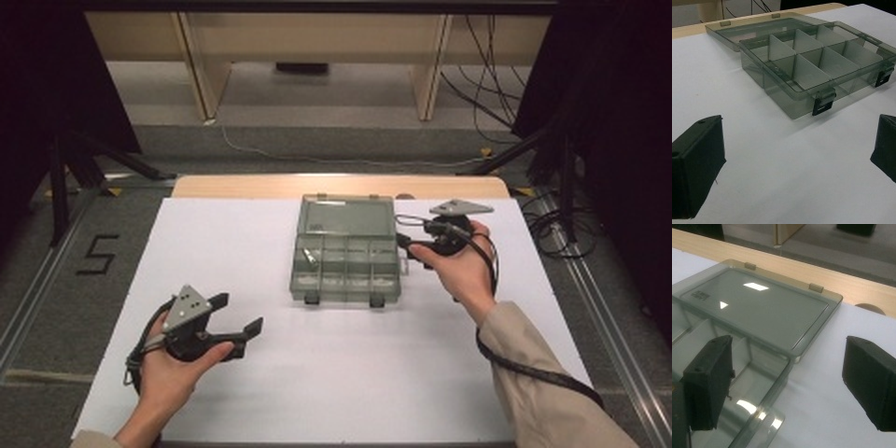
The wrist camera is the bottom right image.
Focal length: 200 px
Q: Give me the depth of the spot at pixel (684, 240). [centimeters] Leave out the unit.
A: 45.3
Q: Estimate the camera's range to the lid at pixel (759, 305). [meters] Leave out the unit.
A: 0.279
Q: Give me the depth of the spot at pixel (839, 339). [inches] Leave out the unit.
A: 9.7
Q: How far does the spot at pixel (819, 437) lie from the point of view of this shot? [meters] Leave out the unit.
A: 0.178
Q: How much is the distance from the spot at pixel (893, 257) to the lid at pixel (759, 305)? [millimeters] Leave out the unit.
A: 1688
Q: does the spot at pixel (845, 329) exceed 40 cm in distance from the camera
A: no
